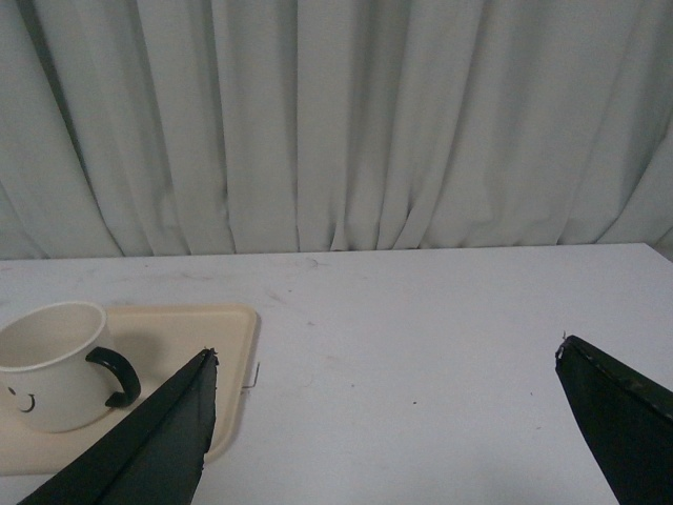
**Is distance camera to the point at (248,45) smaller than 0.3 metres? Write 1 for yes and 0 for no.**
0

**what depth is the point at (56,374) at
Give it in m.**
0.345 metres.

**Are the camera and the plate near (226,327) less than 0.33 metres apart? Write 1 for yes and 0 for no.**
0

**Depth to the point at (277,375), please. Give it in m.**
0.451 metres.

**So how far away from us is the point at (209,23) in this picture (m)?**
0.461 metres.

